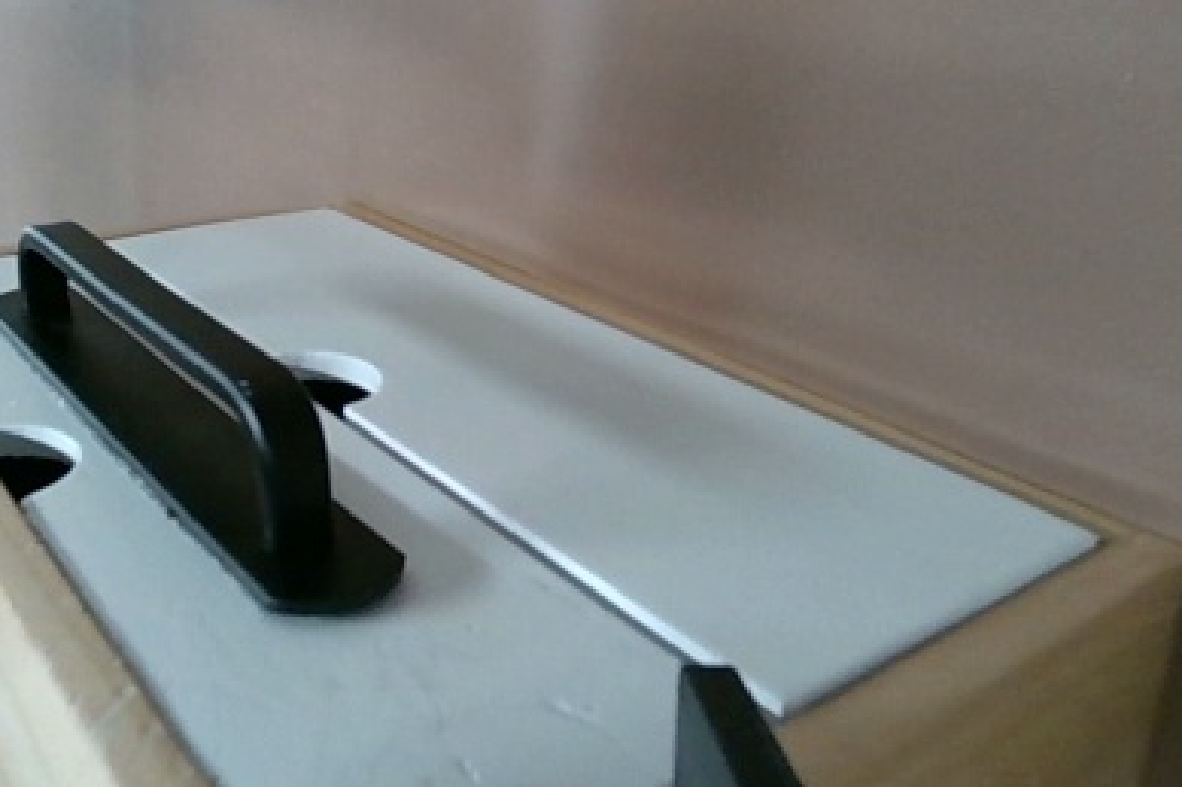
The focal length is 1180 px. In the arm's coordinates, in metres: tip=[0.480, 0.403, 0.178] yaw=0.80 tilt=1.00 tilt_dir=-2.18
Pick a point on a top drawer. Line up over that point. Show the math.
Top drawer: pixel (353, 697)
Spot straight below the gripper: (1019, 416)
Gap right in the picture ≈ -0.017 m
Gap up in the picture ≈ -0.015 m
Picture right, in the arm's axes = (cos(yaw), sin(yaw)) = (cos(0.80), sin(0.80)) = (0.697, 0.717)
Picture up, in the arm's axes = (-sin(yaw), cos(yaw)) = (-0.717, 0.697)
Move = gap right * picture right + gap up * picture up = -0.017 * (0.697, 0.717) + (-0.015) * (-0.717, 0.697) = (-0.001, -0.023) m
New position = tip + move = (0.480, 0.403) + (-0.001, -0.023) = (0.479, 0.380) m
Distance to move = sqrt((-0.001)^2 + (-0.023)^2) = 0.023 m
Lined up already (within 0.02 m)? 0.023 >= 0.02, so no
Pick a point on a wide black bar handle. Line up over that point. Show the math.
Wide black bar handle: pixel (180, 411)
Spot straight below the gripper: (1019, 416)
Gap right in the picture ≈ -0.127 m
Gap up in the picture ≈ -0.006 m
Picture right, in the arm's axes = (cos(yaw), sin(yaw)) = (cos(0.80), sin(0.80)) = (0.697, 0.717)
Picture up, in the arm's axes = (-sin(yaw), cos(yaw)) = (-0.717, 0.697)
Move = gap right * picture right + gap up * picture up = -0.127 * (0.697, 0.717) + (-0.006) * (-0.717, 0.697) = (-0.084, -0.095) m
New position = tip + move = (0.480, 0.403) + (-0.084, -0.095) = (0.396, 0.308) m
Distance to move = sqrt((-0.084)^2 + (-0.095)^2) = 0.127 m
Lined up already (within 0.02 m)? 0.127 >= 0.02, so no
